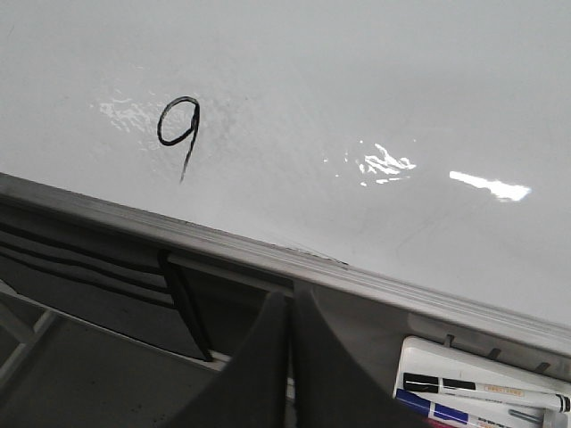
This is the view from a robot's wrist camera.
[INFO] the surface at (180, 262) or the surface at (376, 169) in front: The surface at (376, 169).
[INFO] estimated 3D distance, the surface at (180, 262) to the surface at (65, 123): 7.3 inches.
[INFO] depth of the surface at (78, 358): 46.9 inches.
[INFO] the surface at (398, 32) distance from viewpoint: 11.0 inches.
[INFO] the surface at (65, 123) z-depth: 14.7 inches.
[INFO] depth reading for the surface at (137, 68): 13.5 inches.
